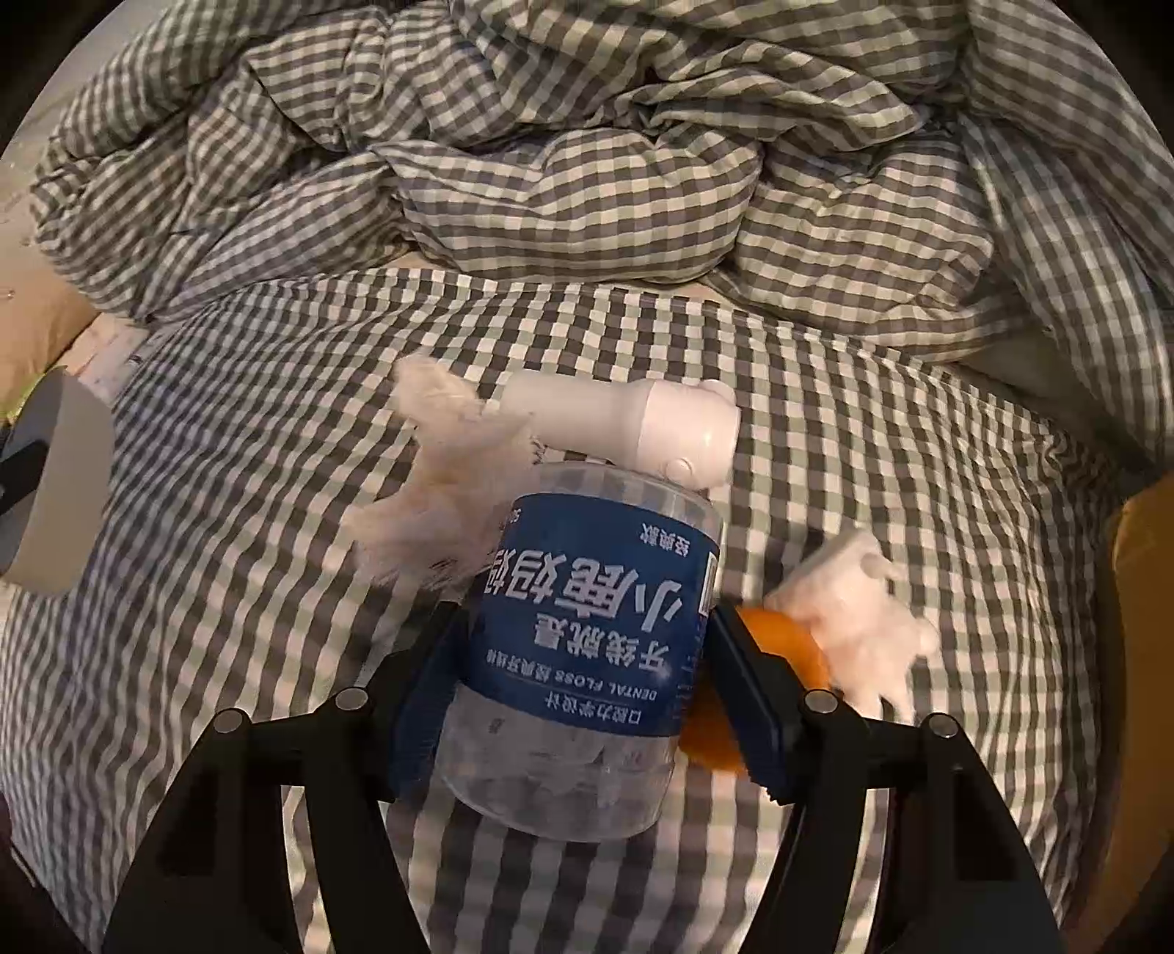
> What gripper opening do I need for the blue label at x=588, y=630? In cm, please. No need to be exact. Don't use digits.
five centimetres
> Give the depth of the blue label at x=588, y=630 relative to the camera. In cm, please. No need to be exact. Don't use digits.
nine centimetres
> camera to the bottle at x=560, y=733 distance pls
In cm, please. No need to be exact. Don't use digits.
eight centimetres
